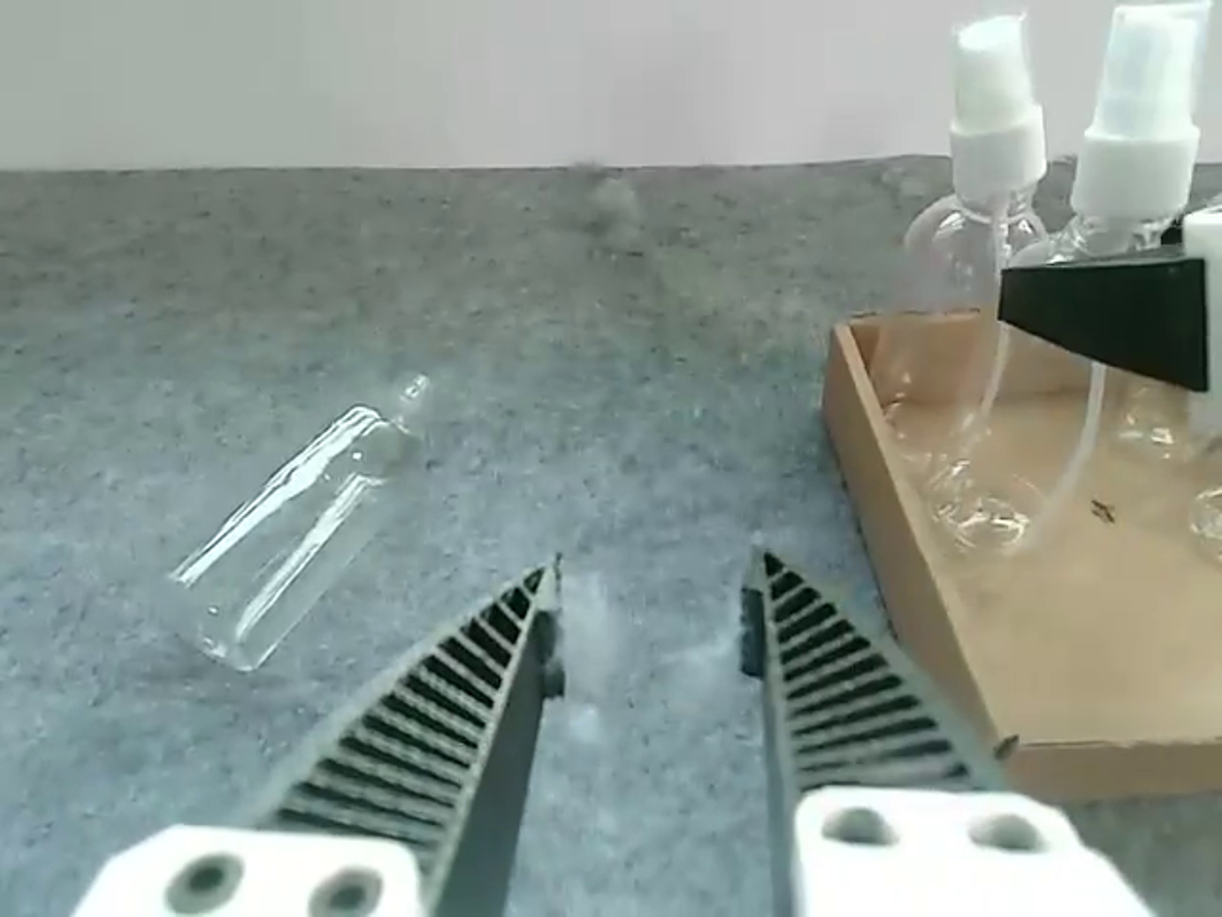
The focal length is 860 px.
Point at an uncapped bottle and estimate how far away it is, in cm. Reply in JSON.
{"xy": [296, 539], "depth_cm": 28.9}
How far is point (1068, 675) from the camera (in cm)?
24.8
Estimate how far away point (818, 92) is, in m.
0.414
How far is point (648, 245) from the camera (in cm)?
39.8
